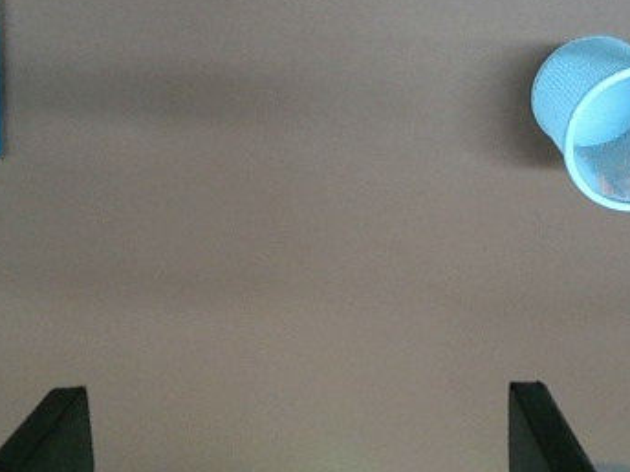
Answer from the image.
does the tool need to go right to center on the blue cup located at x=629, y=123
yes
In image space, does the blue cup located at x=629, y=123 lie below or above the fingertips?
above
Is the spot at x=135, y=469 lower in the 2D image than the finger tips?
yes
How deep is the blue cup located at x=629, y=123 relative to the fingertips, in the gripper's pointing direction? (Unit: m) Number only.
0.335
